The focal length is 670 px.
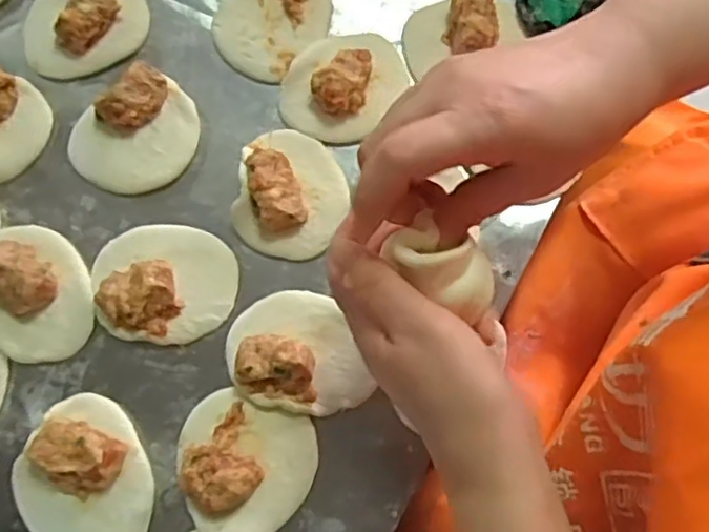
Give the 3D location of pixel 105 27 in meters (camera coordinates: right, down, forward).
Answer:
(-0.183, -0.175, 0.506)

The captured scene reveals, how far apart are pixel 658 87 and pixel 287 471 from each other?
304 millimetres

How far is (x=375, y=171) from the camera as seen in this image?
0.273 metres

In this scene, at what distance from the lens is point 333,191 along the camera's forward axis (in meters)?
0.475

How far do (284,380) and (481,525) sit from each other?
185mm

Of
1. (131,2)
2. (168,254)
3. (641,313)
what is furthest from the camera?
(131,2)

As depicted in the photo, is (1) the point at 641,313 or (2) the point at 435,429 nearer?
(2) the point at 435,429

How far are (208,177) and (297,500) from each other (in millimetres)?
232

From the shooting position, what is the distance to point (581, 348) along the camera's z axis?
1.655ft

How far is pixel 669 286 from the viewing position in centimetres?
41.8

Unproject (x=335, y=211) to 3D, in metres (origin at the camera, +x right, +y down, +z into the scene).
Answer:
(-0.013, -0.038, 0.472)

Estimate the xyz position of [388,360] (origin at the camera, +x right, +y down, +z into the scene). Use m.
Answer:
(0.015, 0.041, 0.290)

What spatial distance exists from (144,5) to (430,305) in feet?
1.213

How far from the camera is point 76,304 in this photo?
0.456 m

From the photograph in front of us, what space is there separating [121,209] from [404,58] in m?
0.236

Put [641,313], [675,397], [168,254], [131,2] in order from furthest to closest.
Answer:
1. [131,2]
2. [168,254]
3. [641,313]
4. [675,397]

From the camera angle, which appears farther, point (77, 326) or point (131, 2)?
point (131, 2)

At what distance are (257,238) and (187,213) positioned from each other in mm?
57

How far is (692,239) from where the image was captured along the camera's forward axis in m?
0.485

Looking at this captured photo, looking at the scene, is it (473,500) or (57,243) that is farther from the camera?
(57,243)

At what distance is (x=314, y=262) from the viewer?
0.468m

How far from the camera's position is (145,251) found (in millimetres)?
464

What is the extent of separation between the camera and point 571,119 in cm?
27.7
